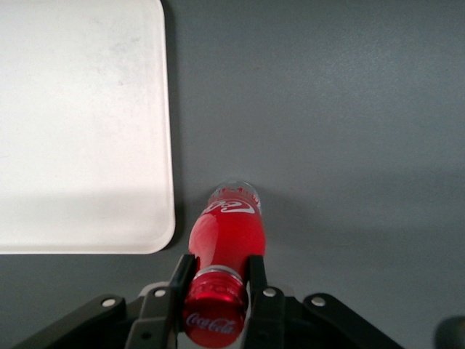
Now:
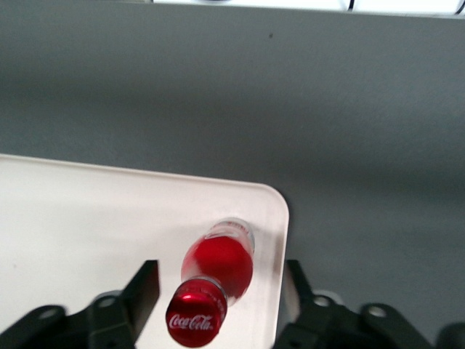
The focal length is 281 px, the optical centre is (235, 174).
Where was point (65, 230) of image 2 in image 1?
out of view
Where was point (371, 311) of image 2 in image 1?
on the gripper
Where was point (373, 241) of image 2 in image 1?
[271, 31]
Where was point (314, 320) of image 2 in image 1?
on the gripper
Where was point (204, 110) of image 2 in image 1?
out of view
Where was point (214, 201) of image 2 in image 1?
[81, 10]
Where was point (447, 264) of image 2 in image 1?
[357, 46]
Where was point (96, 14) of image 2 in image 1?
out of view
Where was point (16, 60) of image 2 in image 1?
out of view
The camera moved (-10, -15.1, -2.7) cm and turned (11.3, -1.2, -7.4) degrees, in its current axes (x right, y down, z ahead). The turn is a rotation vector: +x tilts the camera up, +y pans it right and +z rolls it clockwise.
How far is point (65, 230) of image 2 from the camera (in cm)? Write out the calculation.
In image 1: out of view, so can't triangulate
Depth by eye ≈ 33.2 cm
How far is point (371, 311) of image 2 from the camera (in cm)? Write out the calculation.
In image 1: it moves with the camera, so can't triangulate
Depth by eye ≈ 9.4 cm
